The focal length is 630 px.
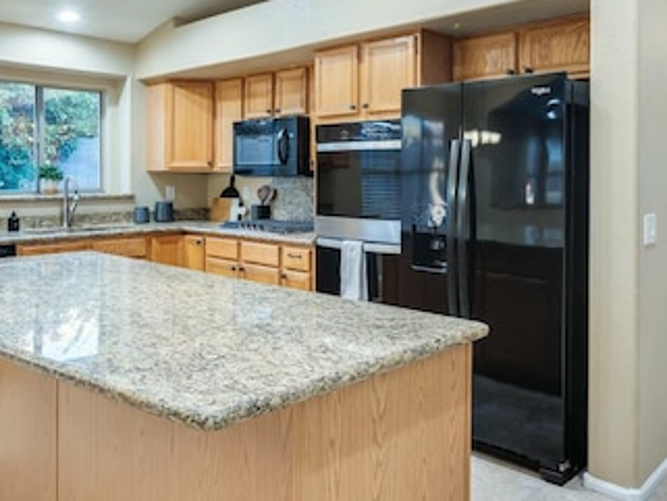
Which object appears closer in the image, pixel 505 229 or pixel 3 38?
pixel 505 229

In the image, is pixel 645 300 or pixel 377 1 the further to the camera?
pixel 377 1

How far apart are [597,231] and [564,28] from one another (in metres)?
1.20

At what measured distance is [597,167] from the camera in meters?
2.57

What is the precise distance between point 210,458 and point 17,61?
4.39 metres

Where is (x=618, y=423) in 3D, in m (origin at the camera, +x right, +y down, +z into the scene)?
(1.19, 0.71, 2.63)

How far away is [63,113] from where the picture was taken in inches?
214

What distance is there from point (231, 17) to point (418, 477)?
148 inches

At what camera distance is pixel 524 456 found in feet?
9.50

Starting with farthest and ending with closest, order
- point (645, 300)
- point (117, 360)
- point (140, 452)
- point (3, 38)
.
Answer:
point (3, 38), point (645, 300), point (140, 452), point (117, 360)

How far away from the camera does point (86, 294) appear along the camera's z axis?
227 centimetres

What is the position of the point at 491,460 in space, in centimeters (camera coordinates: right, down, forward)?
(75, 97, 303)

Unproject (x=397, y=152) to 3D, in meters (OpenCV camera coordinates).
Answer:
(0.39, -0.58, 3.66)

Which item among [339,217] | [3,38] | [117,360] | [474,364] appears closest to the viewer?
[117,360]

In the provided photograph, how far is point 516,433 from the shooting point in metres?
2.92

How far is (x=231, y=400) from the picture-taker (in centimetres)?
122

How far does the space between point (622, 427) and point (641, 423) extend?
0.08m

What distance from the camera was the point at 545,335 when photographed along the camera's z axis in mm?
2735

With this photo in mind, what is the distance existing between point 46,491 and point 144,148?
3853 millimetres

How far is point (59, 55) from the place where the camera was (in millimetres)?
5103

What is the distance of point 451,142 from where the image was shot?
9.84 feet

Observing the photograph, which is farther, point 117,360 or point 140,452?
point 140,452

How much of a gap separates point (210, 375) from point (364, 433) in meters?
0.42
